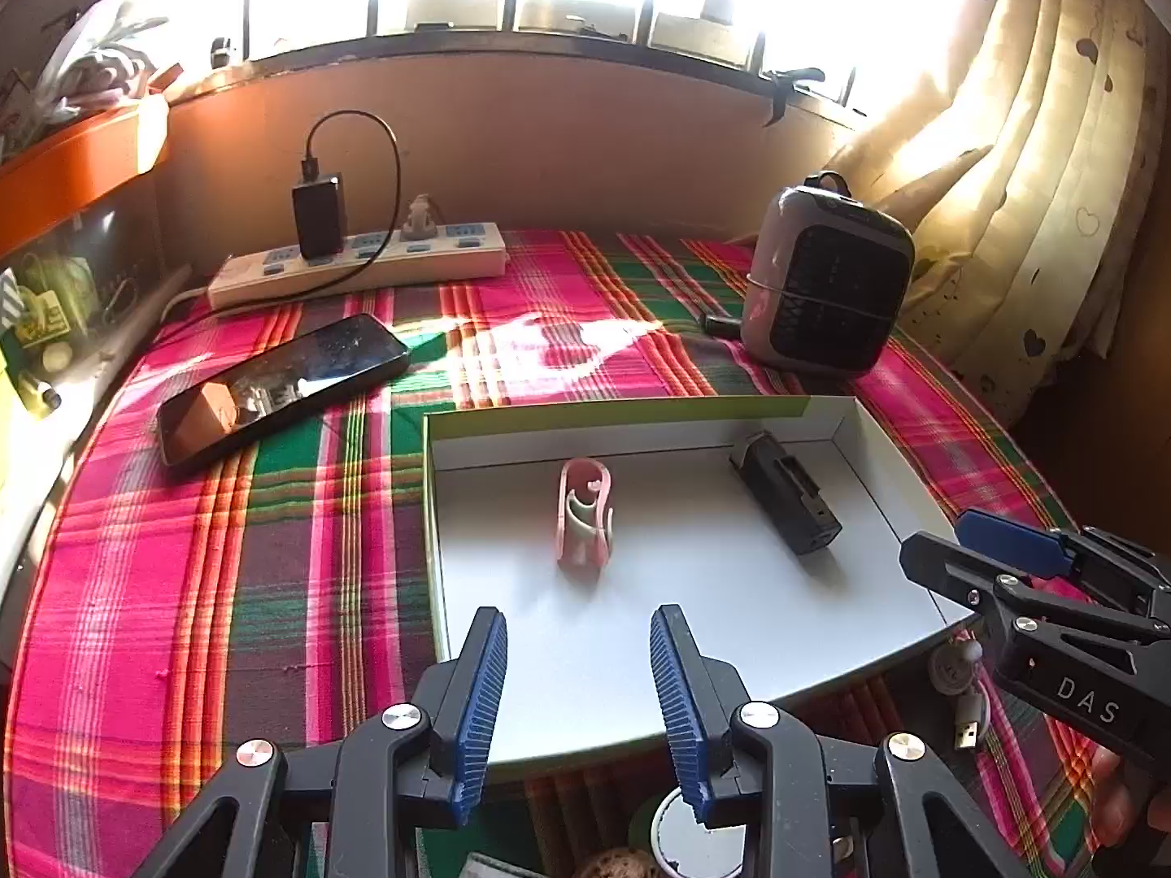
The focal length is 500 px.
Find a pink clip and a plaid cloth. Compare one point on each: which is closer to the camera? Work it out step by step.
Pink clip: pixel (583, 540), depth: about 20.7 cm
Plaid cloth: pixel (217, 609), depth: about 16.9 cm
Compare the depths: 16.9 < 20.7
Closer: plaid cloth
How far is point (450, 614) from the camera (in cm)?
18.4
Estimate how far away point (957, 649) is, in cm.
17.5
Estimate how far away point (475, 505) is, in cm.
22.1
